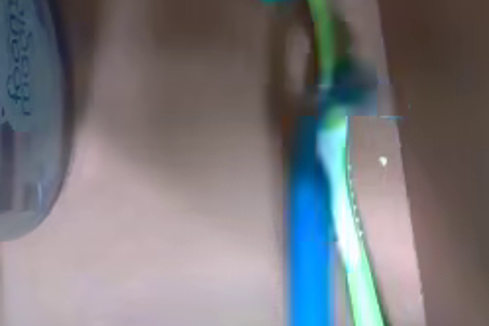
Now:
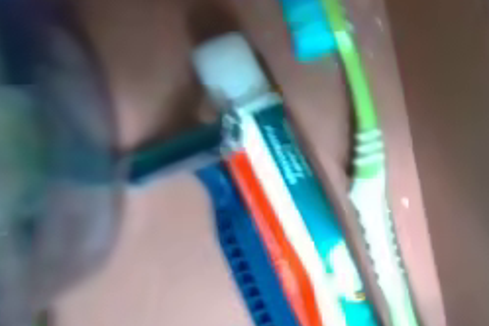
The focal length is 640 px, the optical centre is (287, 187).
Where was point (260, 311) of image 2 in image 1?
moved
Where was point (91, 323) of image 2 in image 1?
[31, 276]
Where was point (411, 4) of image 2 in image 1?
out of view
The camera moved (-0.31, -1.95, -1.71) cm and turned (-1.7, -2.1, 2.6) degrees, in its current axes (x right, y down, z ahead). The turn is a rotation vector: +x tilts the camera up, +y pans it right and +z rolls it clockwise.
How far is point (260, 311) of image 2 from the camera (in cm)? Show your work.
Same point in image 1: it moved, so can't triangulate
Depth by eye ≈ 20.1 cm
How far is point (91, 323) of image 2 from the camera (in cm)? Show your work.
Same point in image 1: (31, 276)
Lens distortion: small
Corrected for the turn = (31, 276) rotated by (1.7, 2.1, -2.6) degrees = (63, 266)
Shift in y = 266 - 323 = -57 px
Pixels from centre = 266 - 187 = 79 px
Depth = (focal length * move down - pixels from centre * move ahead) / shift = (640 * (-1.95) - 79 * (-1.71)) / (-57) = (-1248 - (-135.09)) / (-57) = -1112.91 / (-57) = 19.5 cm
